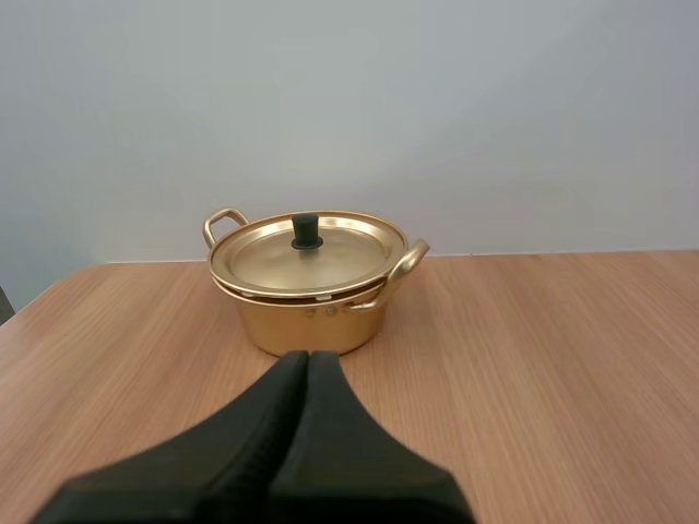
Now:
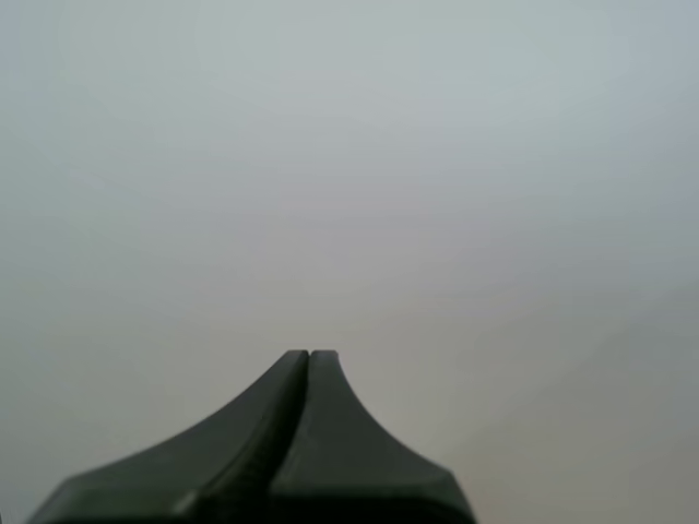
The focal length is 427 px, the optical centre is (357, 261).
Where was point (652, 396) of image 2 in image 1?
[668, 61]
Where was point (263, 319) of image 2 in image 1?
out of view
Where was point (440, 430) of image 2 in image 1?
[424, 113]
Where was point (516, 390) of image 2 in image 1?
[512, 58]
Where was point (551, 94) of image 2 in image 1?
out of view
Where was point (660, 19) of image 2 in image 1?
out of view
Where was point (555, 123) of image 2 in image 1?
out of view
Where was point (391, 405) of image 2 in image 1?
[369, 84]
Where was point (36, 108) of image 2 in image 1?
out of view
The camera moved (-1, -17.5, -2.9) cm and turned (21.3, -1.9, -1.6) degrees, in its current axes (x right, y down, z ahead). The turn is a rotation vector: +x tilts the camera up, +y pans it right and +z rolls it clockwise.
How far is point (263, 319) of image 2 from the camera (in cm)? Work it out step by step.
Match in image 1: out of view, so can't triangulate
Depth ~ 47.9 cm
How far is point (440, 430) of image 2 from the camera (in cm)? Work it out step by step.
Match in image 1: (424, 113)
Lens distortion: small
Without the rotation = (424, 113) rotated by (-21.3, 1.9, 1.6) degrees = (436, 279)
Parallax in y = 279 - 430 = -151 px
Pixels from centre = 279 - 261 = 18 px
Depth = (focal length * move down - pixels from centre * move ahead) / parallax = (427 * (-17.5) - 18 * (-2.9)) / (-151) = (-7472.5 - (-52.2)) / (-151) = -7420.3 / (-151) = 49.1 cm
